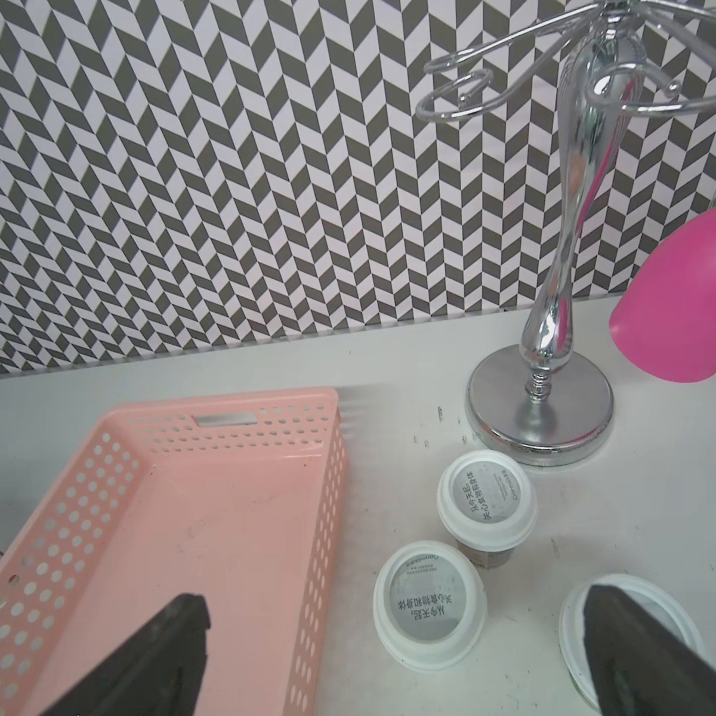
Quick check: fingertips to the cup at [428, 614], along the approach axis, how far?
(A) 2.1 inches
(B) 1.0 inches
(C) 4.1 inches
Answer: (C) 4.1 inches
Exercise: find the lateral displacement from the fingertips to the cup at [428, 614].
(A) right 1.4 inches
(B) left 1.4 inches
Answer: (A) right 1.4 inches
